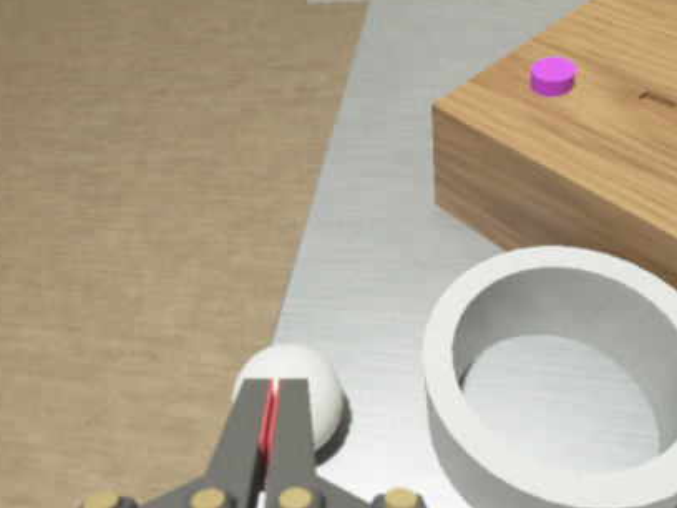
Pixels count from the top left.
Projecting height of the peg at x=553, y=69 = 0.8 centimeters
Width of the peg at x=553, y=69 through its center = 1.8 centimeters
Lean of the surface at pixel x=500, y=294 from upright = 0 deg
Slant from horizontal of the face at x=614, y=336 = 90 deg
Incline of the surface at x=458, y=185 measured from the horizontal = 90 deg
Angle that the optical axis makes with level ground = 50 deg
